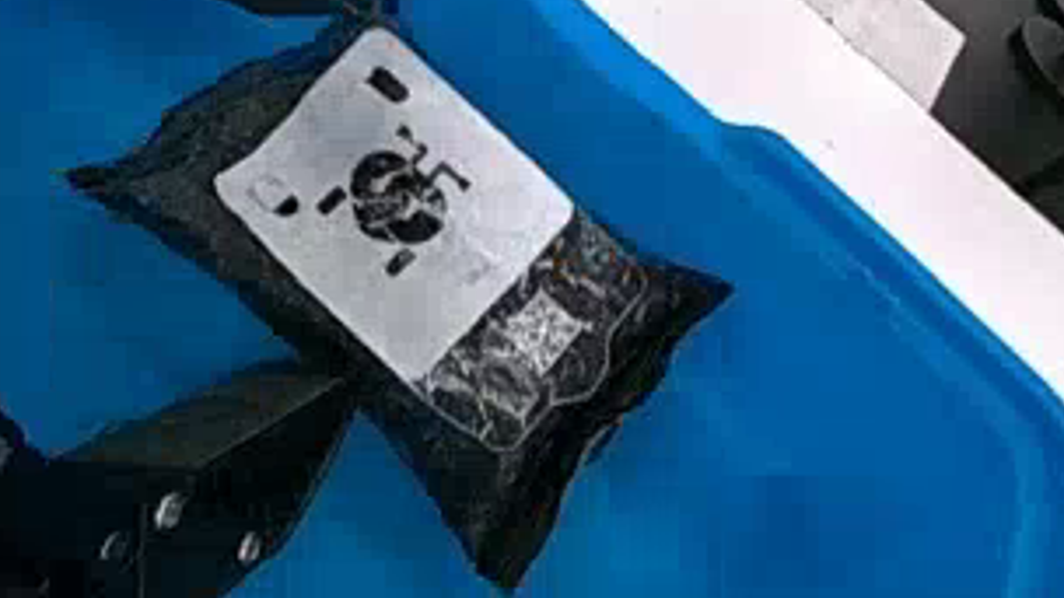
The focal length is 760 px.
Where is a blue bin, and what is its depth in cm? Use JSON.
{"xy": [848, 470], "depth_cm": 20.6}
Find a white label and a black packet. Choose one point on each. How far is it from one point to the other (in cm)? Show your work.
White label: pixel (418, 260), depth: about 17.0 cm
Black packet: pixel (505, 414), depth: about 16.7 cm
Offset across the image: about 3.9 cm
Depth offset = 17.0 - 16.7 = 0.3 cm
Total distance = sqrt(offset across the image^2 + depth offset^2) = sqrt(3.9^2 + 0.3^2) = 3.9 cm
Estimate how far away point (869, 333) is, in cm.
19.0
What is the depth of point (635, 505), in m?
0.210
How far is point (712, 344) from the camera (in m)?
0.210
